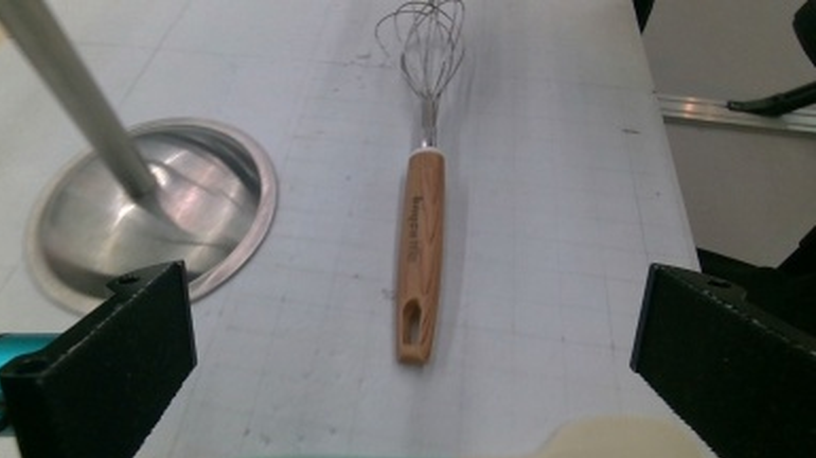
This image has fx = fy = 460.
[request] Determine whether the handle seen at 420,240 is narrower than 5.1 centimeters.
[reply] Yep
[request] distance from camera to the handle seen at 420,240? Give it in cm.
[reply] Around 23 centimeters
